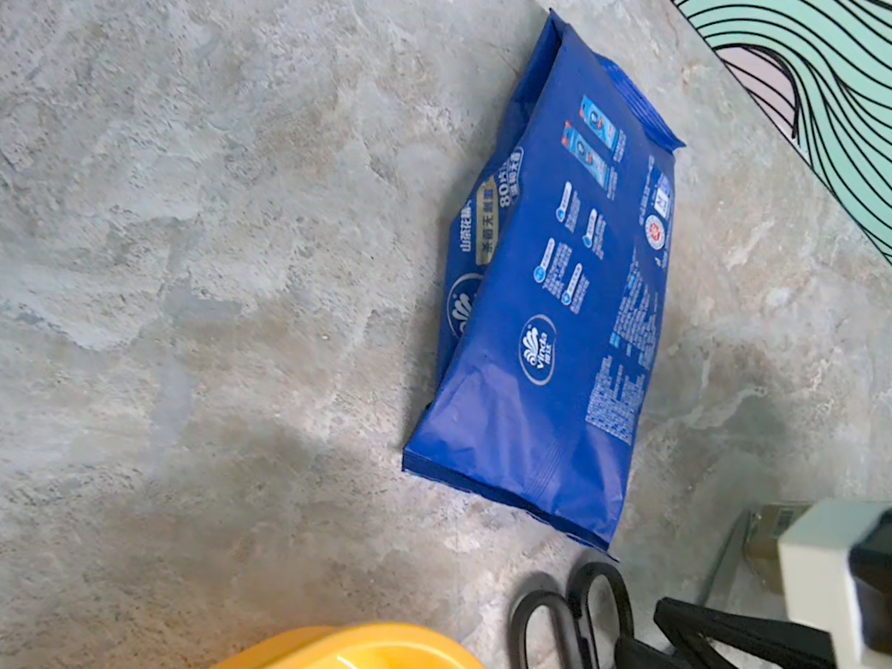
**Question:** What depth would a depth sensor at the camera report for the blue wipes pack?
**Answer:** 24.6 centimeters.

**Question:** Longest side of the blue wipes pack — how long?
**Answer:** 21.3 centimeters.

